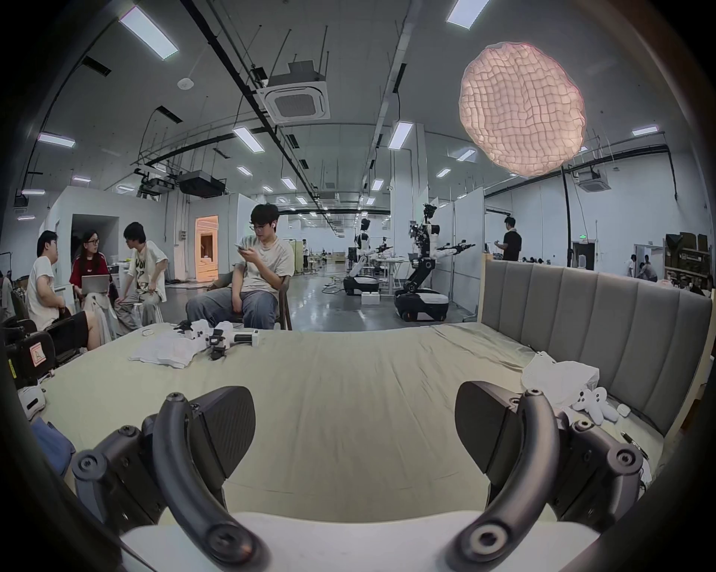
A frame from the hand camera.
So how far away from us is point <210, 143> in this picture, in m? 3.498 m
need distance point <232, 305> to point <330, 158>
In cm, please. 726.1 cm
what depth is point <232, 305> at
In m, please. 1.266 m
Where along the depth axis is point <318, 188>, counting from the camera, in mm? 7657 mm
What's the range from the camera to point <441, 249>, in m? 2.569 m
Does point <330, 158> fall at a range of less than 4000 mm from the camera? no
